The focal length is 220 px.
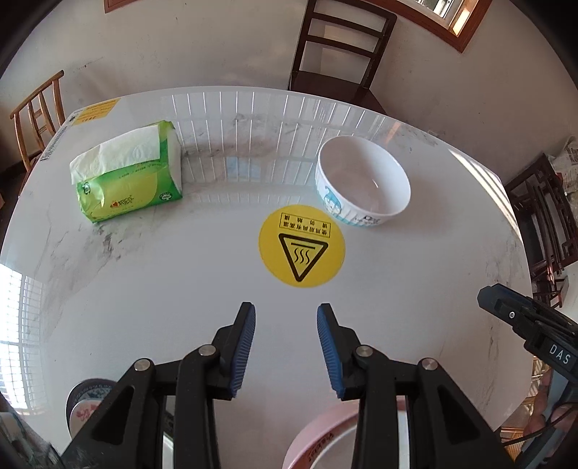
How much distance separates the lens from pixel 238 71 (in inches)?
27.39

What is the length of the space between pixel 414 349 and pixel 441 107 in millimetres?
1242

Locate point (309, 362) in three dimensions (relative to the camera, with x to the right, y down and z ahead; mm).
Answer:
(24, 113, 200)

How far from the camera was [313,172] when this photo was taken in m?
0.284

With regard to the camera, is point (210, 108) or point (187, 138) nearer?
point (187, 138)

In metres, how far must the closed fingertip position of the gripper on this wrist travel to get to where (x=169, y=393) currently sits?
0.083

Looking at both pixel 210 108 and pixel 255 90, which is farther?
pixel 255 90

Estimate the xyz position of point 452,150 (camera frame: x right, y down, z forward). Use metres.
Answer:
(0.428, -0.252, 0.402)

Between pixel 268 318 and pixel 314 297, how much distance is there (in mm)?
52

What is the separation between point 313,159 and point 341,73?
788 millimetres

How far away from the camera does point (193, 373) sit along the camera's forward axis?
2.42 inches

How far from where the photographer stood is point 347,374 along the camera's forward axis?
0.069 meters

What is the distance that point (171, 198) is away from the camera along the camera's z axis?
229mm

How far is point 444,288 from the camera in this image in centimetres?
25.4

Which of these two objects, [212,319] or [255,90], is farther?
[255,90]

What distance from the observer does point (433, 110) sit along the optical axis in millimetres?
806

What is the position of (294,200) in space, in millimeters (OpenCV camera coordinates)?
(12, -59, 262)

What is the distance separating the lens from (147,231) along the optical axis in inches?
8.65

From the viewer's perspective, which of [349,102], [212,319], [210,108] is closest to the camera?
[212,319]

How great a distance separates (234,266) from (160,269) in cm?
8.1

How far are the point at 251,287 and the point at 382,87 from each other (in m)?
1.068

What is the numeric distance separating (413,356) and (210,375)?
0.252 meters

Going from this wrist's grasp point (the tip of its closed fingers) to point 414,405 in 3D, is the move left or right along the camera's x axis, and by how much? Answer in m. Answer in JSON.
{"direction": "right", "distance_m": 0.046}

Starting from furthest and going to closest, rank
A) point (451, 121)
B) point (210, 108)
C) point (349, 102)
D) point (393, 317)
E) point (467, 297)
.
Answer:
point (451, 121) > point (349, 102) > point (210, 108) > point (467, 297) > point (393, 317)

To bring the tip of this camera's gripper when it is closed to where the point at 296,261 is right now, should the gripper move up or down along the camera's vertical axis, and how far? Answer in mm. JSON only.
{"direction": "up", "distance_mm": 22}

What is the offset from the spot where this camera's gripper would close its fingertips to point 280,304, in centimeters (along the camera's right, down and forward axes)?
(-0.5, 2.0, 8.6)

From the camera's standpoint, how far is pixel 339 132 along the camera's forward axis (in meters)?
0.327
